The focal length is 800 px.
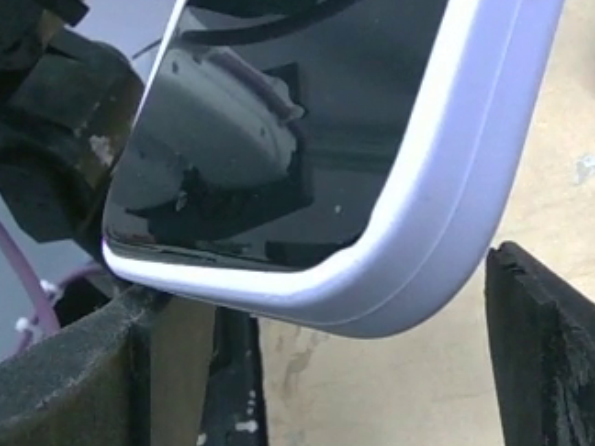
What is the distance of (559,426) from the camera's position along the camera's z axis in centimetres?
9.5

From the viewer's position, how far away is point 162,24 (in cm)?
69.6

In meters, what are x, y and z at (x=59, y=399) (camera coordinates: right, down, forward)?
(-0.023, 0.017, 0.081)

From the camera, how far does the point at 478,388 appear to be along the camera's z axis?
31.3 cm

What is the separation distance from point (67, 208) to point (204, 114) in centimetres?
30.0

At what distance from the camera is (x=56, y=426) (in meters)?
0.074

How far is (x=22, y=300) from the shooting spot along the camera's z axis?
1.776 feet

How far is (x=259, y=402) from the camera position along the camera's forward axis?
14.80 inches

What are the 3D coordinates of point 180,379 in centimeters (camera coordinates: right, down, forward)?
(-1.7, 2.3, 12.1)

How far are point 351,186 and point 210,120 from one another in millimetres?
31

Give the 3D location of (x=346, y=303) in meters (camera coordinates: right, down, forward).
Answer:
(0.005, 0.008, 0.079)

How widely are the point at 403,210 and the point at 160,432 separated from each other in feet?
0.179

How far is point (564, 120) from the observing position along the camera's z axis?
375 millimetres

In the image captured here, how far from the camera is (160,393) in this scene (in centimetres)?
10.9

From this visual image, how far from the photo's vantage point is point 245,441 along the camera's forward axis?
14.26 inches

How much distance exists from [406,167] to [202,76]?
0.045 meters

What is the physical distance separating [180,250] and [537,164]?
0.299m
